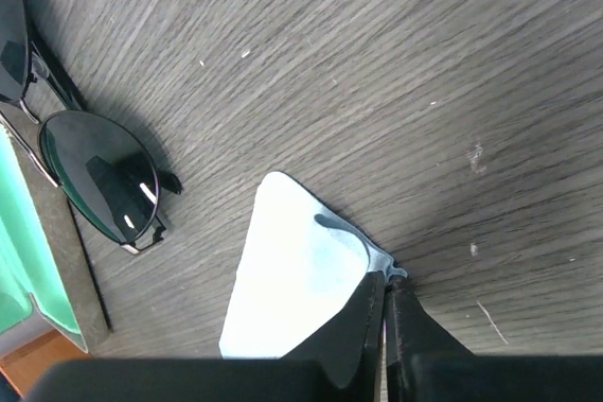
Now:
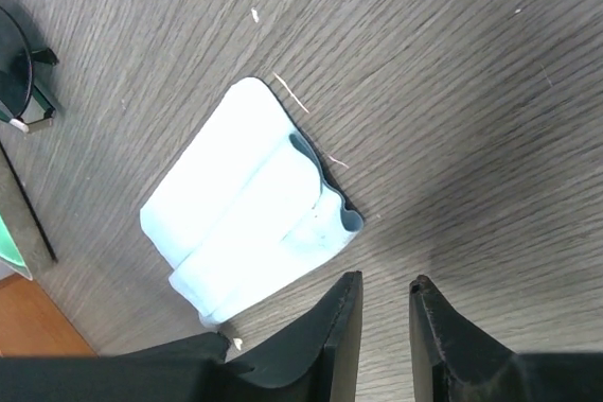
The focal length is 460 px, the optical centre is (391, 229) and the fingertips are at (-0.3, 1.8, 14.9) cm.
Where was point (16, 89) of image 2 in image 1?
[136, 218]
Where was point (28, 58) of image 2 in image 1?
[155, 186]
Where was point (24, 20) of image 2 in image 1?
[151, 143]
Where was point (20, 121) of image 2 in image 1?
[132, 246]
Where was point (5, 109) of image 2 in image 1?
[119, 233]
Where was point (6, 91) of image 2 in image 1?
[124, 217]
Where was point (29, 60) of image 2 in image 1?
[156, 188]
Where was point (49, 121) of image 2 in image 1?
[158, 243]
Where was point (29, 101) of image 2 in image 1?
[147, 229]
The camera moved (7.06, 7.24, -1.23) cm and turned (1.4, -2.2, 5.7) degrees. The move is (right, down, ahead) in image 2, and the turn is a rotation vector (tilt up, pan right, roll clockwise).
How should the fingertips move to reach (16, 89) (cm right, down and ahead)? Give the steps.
In image 1: (136, 218)
Lens distortion: small
With the camera's turn undone = (136, 218) rotated by (-1.4, 2.2, -5.7) degrees = (159, 253)
Shift in y = 253 - 89 = 164 px
Pixels from centre = 253 - 229 = 24 px
Depth = (focal length · move down - pixels from centre · move ahead) / shift = (460 · 7.24 - 24 · (-1.23)) / 164 = (3330.4 - (-29.52)) / 164 = 3359.92 / 164 = 20.5 cm
Right of the camera ≈ -17.0 cm
Down from the camera ≈ -6.3 cm
From the fingertips = (right, down, depth) - fingertips = (-17.0, -6.3, 20.5) - (-0.3, 1.8, 14.9) = (-16.7, -8.1, 5.6) cm
If I closed now, would that point be between the fingertips? no
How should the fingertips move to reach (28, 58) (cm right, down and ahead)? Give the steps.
In image 1: (155, 186)
Lens distortion: small
With the camera's turn undone = (155, 186) rotated by (-1.4, 2.2, -5.7) degrees = (175, 220)
Shift in y = 220 - 58 = 162 px
Pixels from centre = 220 - 229 = -9 px
Depth = (focal length · move down - pixels from centre · move ahead) / shift = (460 · 7.24 - (-9) · (-1.23)) / 162 = (3330.4 - 11.07) / 162 = 3319.33 / 162 = 20.5 cm
Right of the camera ≈ -16.5 cm
Down from the camera ≈ -7.7 cm
From the fingertips = (right, down, depth) - fingertips = (-16.5, -7.7, 20.5) - (-0.3, 1.8, 14.9) = (-16.2, -9.5, 5.6) cm
If I closed now, would that point be between the fingertips? no
